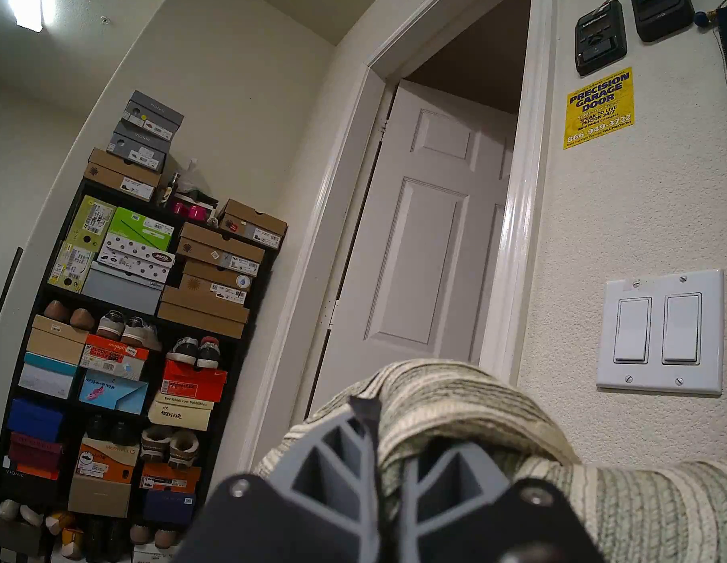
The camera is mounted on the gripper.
the spot at [616, 114] depth from viewpoint - 0.45 m
camera range to the spot at [322, 26] - 2.11 m
measured depth of the spot at [237, 173] - 1.73 m
farther one between the spot at [679, 117] and the spot at [628, 61] - the spot at [628, 61]
the spot at [109, 272] → the spot at [679, 117] length - 1.49 m
